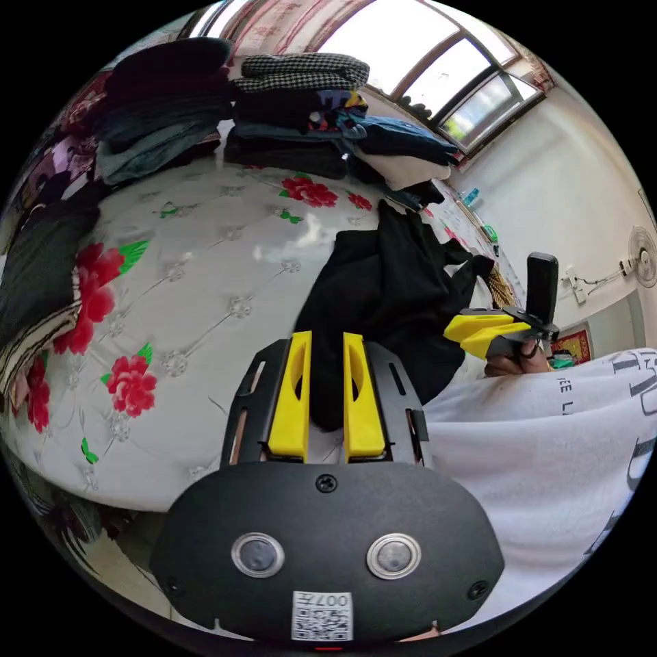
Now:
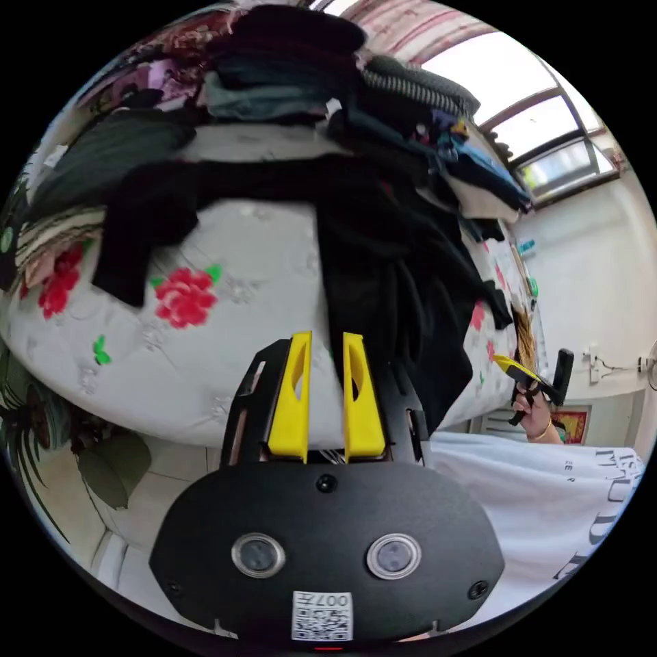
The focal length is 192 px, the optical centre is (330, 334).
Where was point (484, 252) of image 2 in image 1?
[428, 218]
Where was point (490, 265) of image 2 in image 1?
[438, 228]
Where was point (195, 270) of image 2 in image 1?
[130, 356]
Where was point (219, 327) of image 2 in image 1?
[167, 404]
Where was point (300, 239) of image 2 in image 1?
[216, 285]
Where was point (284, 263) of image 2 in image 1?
[206, 318]
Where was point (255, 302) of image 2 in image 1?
[190, 369]
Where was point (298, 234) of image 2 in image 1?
[213, 281]
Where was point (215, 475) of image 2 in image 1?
on the gripper
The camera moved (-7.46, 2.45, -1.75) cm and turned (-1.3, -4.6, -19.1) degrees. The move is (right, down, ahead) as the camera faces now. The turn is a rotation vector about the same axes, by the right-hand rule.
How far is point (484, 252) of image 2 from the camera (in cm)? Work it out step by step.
Match in image 1: (428, 218)
Lens distortion: too large to triangulate
Estimated depth ≈ 72.8 cm
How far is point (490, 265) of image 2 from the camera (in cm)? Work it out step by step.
Match in image 1: (438, 228)
Lens distortion: too large to triangulate
Estimated depth ≈ 74.2 cm
